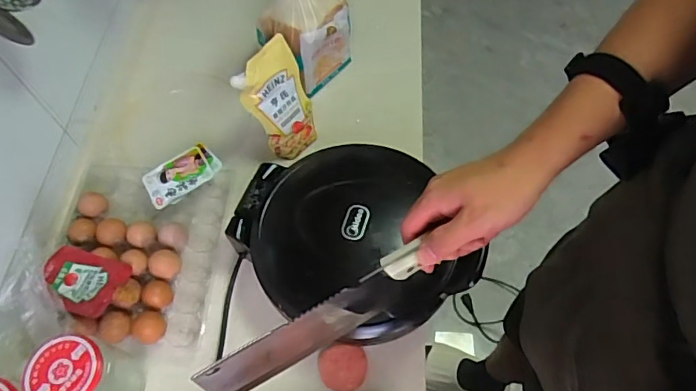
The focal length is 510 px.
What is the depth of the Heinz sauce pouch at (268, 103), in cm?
79.0
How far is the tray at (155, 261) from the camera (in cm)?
74.6
